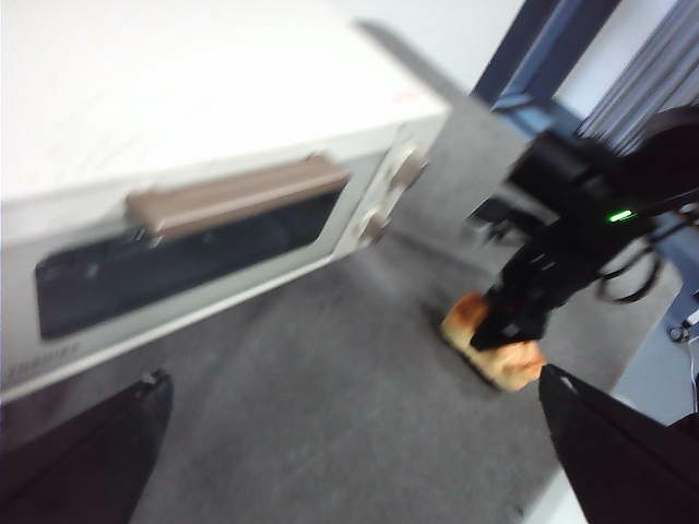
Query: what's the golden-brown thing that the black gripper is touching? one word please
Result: bread
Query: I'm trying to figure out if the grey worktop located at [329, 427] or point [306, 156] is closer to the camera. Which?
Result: point [306, 156]
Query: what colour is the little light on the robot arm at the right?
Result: the little light is green.
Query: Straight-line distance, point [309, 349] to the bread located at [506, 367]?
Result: 193 mm
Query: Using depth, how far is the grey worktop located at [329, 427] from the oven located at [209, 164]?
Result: 246 mm
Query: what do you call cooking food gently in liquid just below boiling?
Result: simmering
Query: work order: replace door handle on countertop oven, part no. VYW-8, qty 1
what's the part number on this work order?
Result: VYW-8
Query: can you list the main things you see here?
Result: toaster oven, bread, robot arm, grey table
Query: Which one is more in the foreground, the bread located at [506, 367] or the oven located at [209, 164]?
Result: the oven
